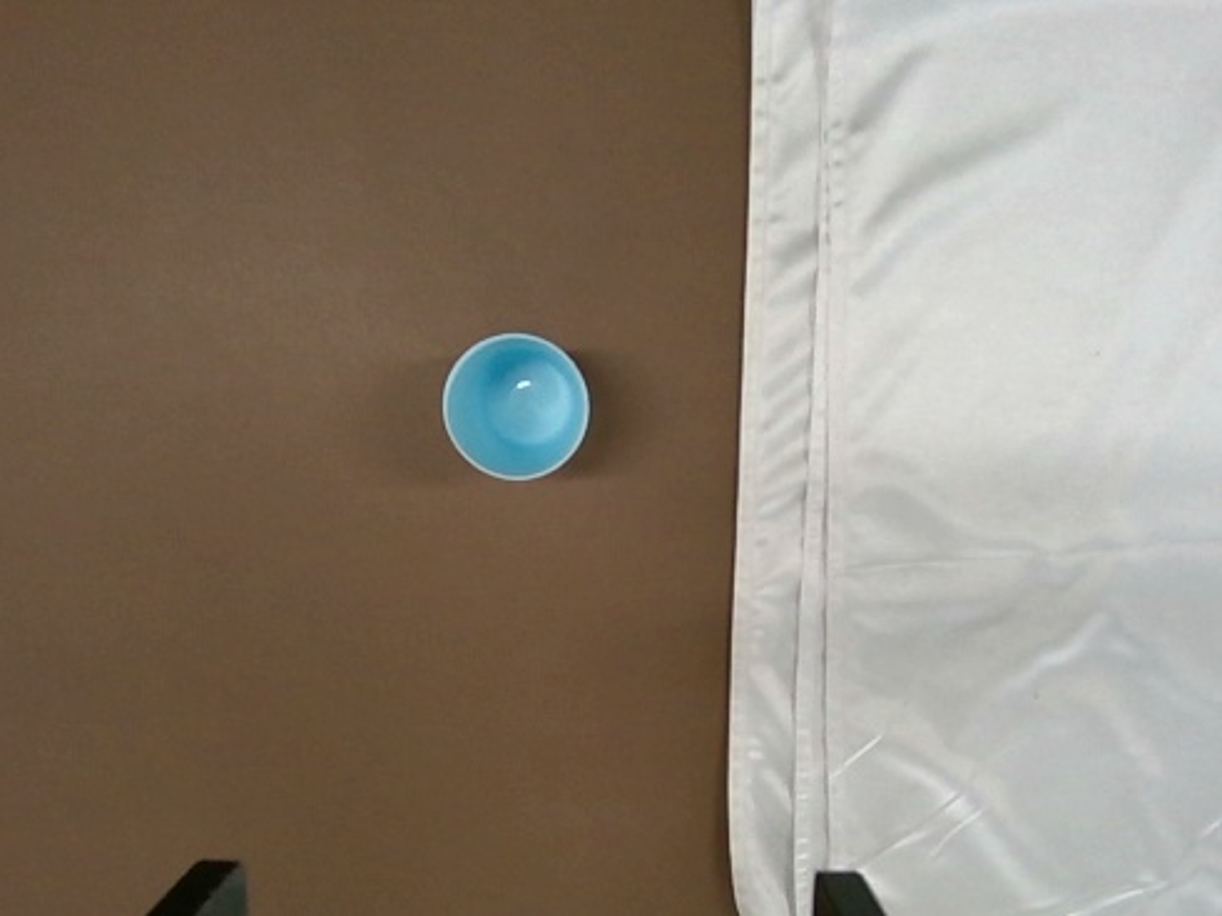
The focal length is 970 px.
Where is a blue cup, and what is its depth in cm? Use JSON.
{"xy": [516, 401], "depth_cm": 57.8}
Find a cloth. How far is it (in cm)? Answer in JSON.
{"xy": [1058, 563], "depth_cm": 59.5}
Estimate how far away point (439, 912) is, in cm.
64.8
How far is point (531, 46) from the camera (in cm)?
54.9
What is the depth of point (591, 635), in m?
0.61
